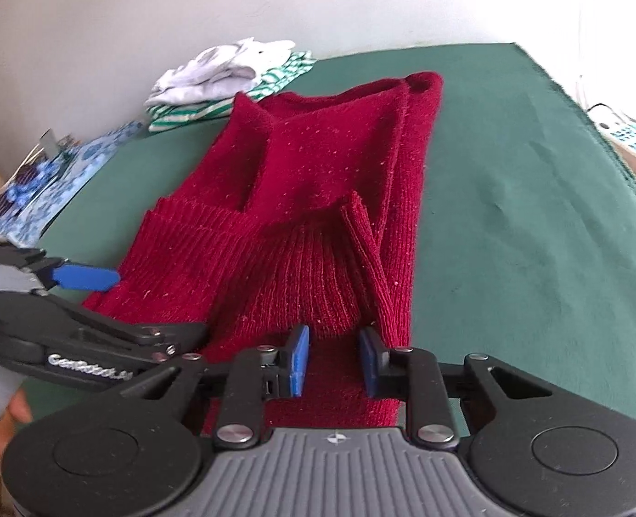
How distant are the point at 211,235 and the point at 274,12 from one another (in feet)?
1.907

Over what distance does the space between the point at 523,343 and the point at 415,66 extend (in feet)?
1.521

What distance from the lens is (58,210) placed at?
1.864 ft

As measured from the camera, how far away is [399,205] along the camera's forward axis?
214 millimetres

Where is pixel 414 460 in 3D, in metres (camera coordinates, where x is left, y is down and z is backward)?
(-0.016, 0.034, -0.049)

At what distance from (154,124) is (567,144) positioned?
63.7 cm

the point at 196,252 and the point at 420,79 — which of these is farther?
the point at 420,79

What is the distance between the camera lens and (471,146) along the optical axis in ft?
0.904

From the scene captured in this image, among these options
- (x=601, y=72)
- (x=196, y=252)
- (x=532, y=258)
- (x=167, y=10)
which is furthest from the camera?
(x=167, y=10)

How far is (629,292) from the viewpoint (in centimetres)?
14.2

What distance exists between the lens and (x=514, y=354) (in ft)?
0.489

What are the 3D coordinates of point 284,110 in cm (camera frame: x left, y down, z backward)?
(4.7, -19.3, -41.8)

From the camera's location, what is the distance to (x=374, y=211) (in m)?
0.211

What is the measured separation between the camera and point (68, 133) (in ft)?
3.042

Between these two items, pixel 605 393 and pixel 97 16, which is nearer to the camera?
pixel 605 393

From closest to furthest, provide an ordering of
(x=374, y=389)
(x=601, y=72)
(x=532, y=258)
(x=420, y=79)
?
1. (x=374, y=389)
2. (x=532, y=258)
3. (x=420, y=79)
4. (x=601, y=72)

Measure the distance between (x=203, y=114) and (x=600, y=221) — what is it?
21.69 inches

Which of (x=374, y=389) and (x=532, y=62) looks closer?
(x=374, y=389)

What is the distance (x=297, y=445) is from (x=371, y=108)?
0.311m

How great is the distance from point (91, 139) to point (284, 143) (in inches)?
40.27

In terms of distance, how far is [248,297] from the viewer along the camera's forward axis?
0.191 m

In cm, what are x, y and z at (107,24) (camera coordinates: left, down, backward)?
(56.5, -59.9, -61.0)

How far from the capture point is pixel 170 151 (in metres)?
0.477
